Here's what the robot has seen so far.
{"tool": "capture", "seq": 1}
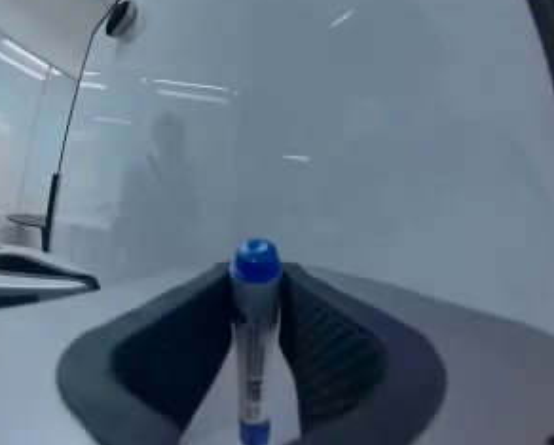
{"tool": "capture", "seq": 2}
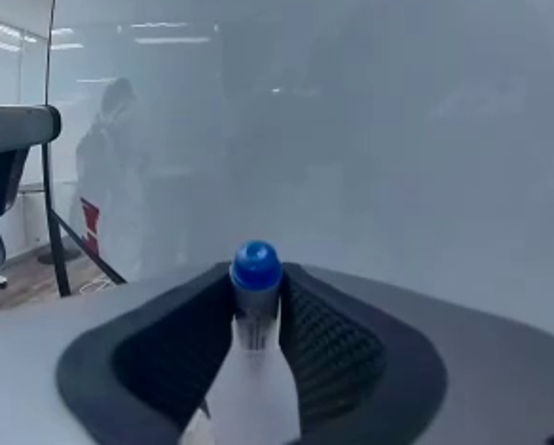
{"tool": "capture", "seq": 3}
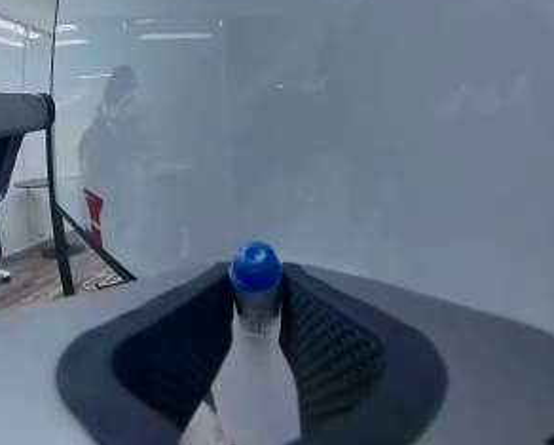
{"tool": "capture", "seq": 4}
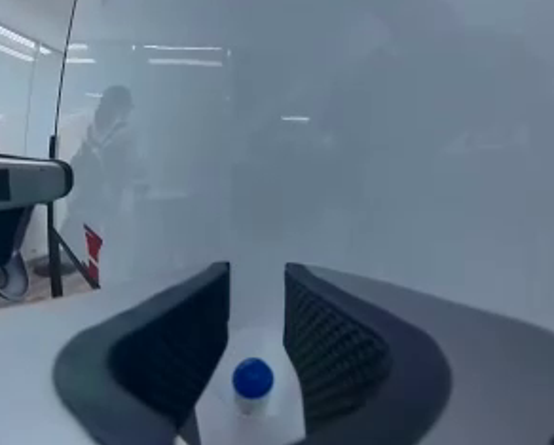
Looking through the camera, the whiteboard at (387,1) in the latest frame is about 0.12 metres away.
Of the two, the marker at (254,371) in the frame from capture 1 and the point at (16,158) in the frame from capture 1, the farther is the point at (16,158) in the frame from capture 1.
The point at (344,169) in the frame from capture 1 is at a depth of 0.19 metres.
